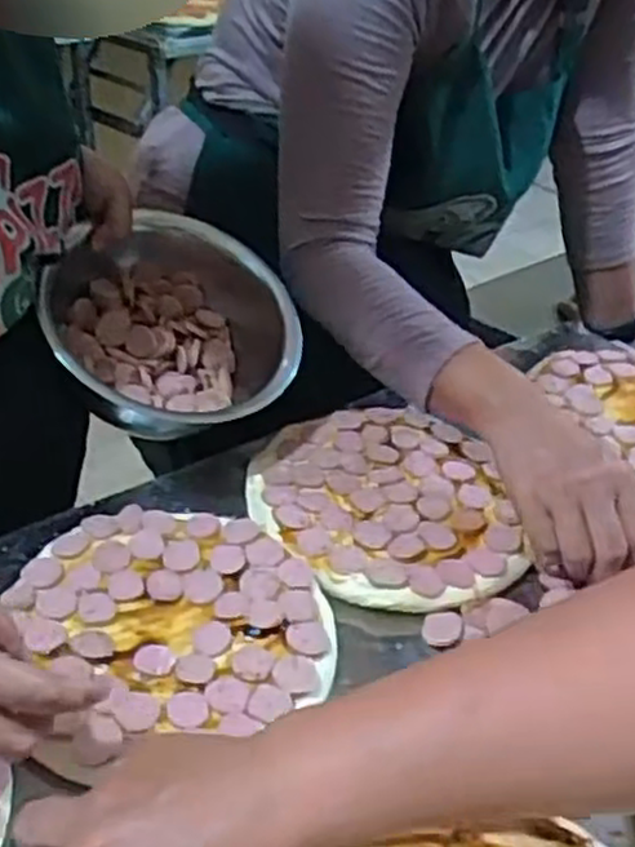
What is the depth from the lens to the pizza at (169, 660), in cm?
56.7
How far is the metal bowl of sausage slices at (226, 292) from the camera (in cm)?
69.9
